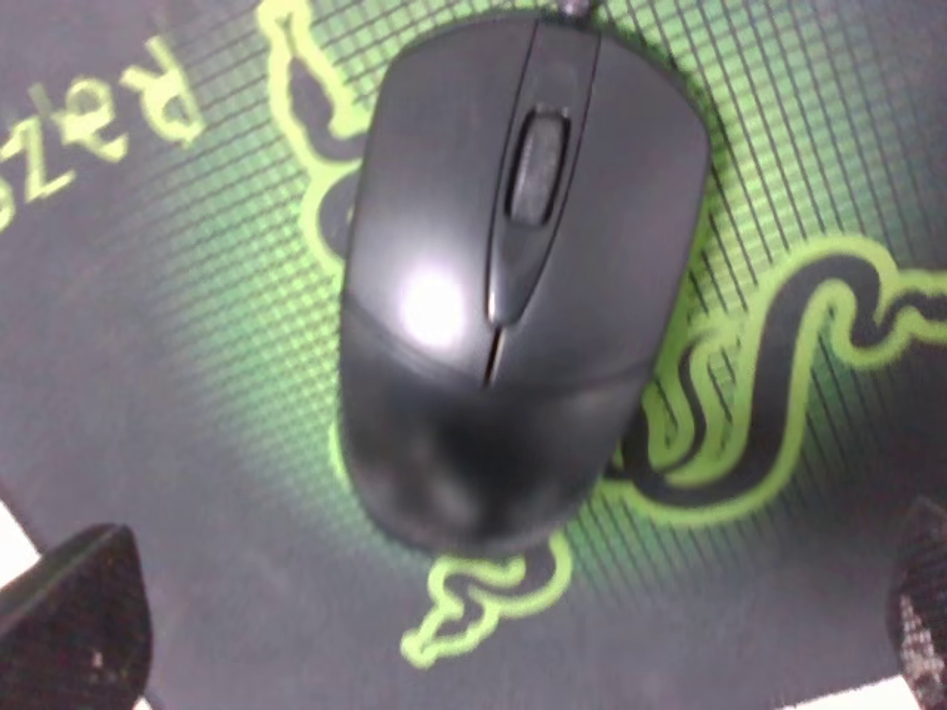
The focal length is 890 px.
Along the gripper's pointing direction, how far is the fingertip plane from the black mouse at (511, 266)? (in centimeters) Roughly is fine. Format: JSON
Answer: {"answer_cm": 4}
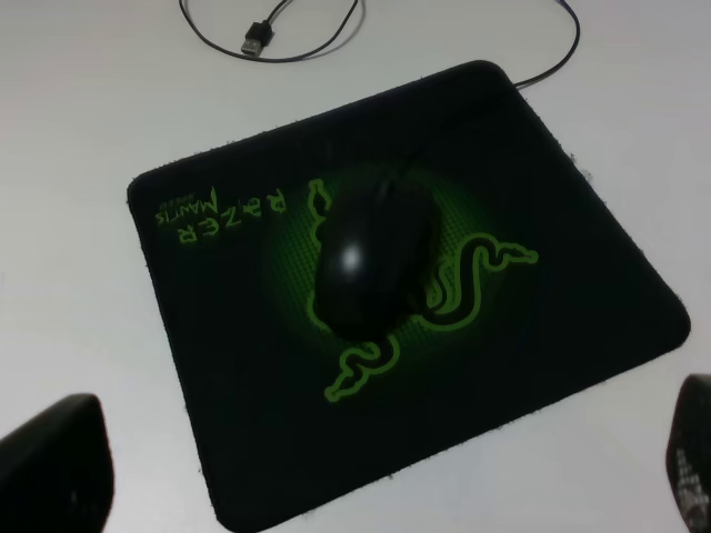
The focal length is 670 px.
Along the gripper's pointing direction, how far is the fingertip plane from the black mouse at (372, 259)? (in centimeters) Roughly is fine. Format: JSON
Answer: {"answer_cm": 24}
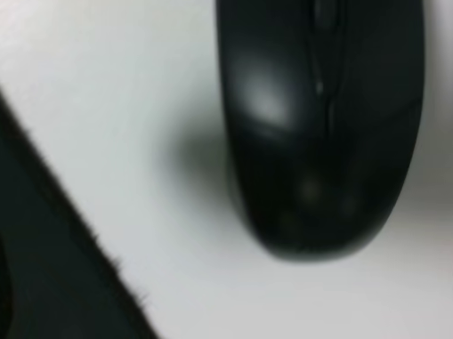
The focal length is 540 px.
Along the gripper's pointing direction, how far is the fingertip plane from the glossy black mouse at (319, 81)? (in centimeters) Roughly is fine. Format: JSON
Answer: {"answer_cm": 4}
